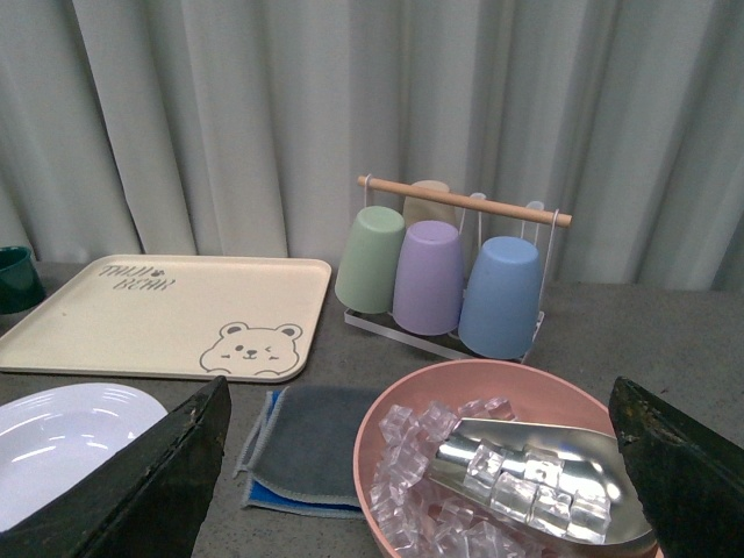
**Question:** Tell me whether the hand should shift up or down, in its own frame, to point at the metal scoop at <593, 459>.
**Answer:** down

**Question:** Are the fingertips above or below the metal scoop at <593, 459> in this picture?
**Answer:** above

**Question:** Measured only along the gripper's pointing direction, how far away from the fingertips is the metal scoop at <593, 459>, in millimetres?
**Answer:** about 130 millimetres

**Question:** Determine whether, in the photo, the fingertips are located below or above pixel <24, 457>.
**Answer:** above

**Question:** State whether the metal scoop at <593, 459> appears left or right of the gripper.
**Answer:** right

